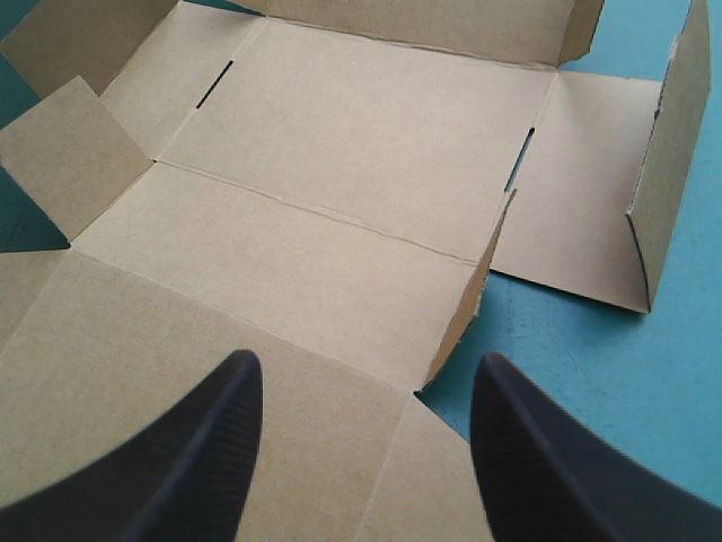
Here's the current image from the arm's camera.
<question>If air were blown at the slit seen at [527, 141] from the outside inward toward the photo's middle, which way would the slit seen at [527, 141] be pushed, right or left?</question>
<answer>Left</answer>
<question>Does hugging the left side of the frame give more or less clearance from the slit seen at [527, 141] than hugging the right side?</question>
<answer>More</answer>
